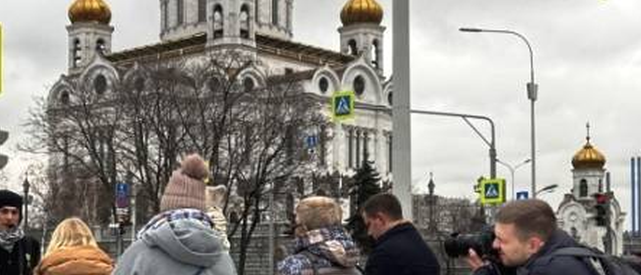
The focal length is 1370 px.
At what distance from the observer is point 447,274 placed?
70.3m

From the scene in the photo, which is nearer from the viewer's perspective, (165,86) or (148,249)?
(148,249)

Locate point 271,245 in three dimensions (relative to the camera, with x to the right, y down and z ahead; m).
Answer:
(-2.36, 5.15, 65.52)

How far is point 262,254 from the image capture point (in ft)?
257

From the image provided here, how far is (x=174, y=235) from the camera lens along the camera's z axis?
20.0 feet

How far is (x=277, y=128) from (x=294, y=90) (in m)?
6.66

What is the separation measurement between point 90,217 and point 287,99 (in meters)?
14.4

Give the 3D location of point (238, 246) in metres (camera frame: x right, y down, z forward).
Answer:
(-4.48, 5.92, 74.18)

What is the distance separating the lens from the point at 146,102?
56.1m

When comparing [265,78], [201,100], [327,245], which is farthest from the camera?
[265,78]

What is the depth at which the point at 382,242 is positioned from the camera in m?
7.43

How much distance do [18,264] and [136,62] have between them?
5521cm

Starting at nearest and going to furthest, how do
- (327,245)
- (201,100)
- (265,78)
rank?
1. (327,245)
2. (201,100)
3. (265,78)

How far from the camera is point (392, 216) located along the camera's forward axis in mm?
7482

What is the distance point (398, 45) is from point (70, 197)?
4784 cm

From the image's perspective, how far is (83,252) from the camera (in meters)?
7.08

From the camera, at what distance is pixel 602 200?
3961cm

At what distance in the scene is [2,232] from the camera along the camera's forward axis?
8.43 meters

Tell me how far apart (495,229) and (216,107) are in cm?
5066

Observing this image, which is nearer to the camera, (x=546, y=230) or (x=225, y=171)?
(x=546, y=230)

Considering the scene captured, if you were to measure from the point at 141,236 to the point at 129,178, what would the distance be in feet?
167

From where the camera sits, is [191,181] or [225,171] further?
[225,171]

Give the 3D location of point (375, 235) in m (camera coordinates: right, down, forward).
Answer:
(0.30, 0.53, 7.53)
